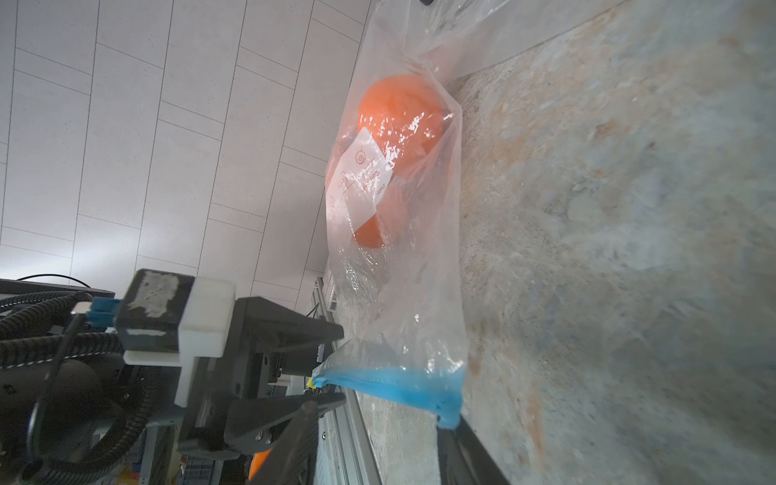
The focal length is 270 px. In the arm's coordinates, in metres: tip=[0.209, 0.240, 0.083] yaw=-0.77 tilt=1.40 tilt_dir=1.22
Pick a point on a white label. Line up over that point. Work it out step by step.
White label: at (359, 180)
Going straight down, the gripper lands at: (539, 422)
Offset right in the image ≈ -0.064 m
Offset up in the image ≈ 0.191 m
Image right, in the arm's axes = (cos(yaw), sin(yaw)) = (cos(-0.77), sin(-0.77)) = (0.718, -0.696)
Image up, in the arm's axes = (-sin(yaw), cos(yaw)) = (0.696, 0.718)
Move = offset right · image right + offset up · image up = -0.064 · (0.718, -0.696) + 0.191 · (0.696, 0.718) = (0.087, 0.182) m
Goal = tip + move = (0.209, 0.240) + (0.087, 0.182) = (0.296, 0.422) m
Length of the move = √(0.087² + 0.182²) = 0.202 m
Lined up already (within 0.02 m)? 0.202 ≥ 0.02, so no
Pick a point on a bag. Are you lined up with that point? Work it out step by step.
Bag: at (394, 162)
Going straight down, the gripper lands at: (539, 422)
Offset right in the image ≈ -0.032 m
Offset up in the image ≈ 0.189 m
Image right, in the arm's axes = (cos(yaw), sin(yaw)) = (cos(-0.77), sin(-0.77)) = (0.718, -0.696)
Image up, in the arm's axes = (-sin(yaw), cos(yaw)) = (0.696, 0.718)
Move = offset right · image right + offset up · image up = -0.032 · (0.718, -0.696) + 0.189 · (0.696, 0.718) = (0.109, 0.158) m
Goal = tip + move = (0.209, 0.240) + (0.109, 0.158) = (0.318, 0.398) m
Length of the move = √(0.109² + 0.158²) = 0.192 m
Lined up (within 0.02 m)? 0.192 ≥ 0.02, so no
